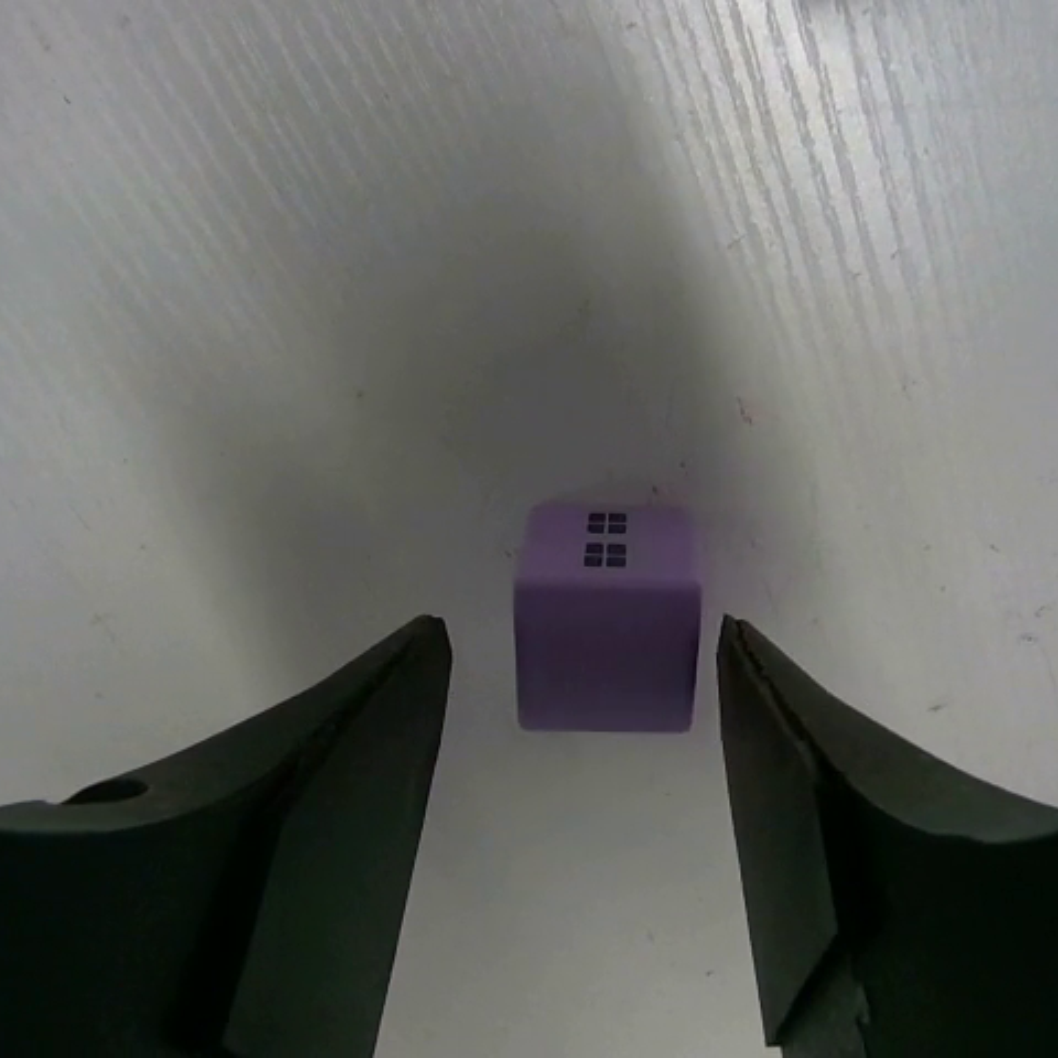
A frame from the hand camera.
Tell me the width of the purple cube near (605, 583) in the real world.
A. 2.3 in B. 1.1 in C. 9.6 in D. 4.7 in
B. 1.1 in

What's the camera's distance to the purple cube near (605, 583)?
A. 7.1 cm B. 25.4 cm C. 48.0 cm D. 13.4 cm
D. 13.4 cm

